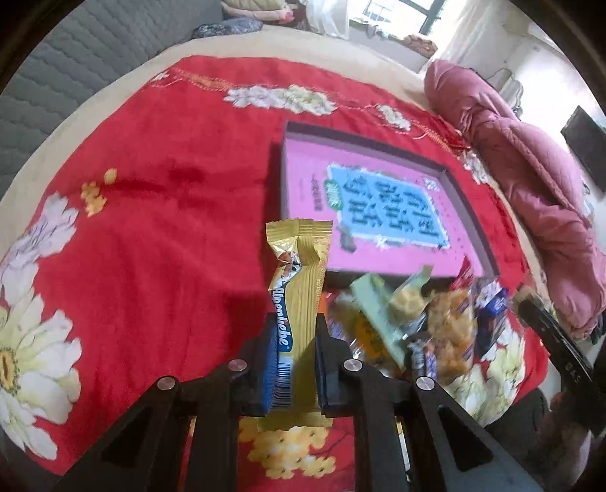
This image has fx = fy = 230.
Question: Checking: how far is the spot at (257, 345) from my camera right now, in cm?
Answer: 8.4 centimeters

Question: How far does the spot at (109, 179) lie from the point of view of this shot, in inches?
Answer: 7.2 inches

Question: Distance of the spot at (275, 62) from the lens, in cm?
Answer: 46.3 centimeters

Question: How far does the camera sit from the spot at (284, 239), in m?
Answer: 0.124 meters

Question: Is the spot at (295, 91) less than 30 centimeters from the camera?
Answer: No

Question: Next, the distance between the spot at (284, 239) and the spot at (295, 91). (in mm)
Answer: 417 millimeters

